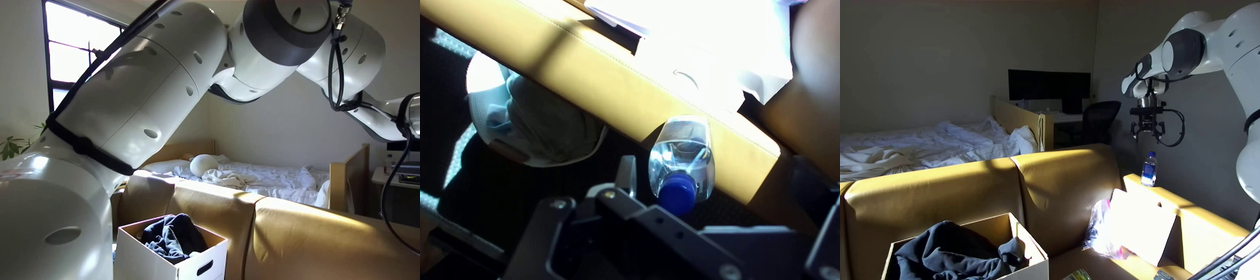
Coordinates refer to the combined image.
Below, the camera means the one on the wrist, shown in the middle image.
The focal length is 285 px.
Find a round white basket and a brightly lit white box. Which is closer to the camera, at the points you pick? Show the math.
Round white basket: at (539, 124), depth ≈ 79.1 cm
Brightly lit white box: at (714, 50), depth ≈ 41.8 cm
Depths: 41.8 < 79.1
Closer: brightly lit white box
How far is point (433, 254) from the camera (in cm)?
141.4
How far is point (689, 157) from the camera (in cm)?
26.0
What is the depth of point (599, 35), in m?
0.39
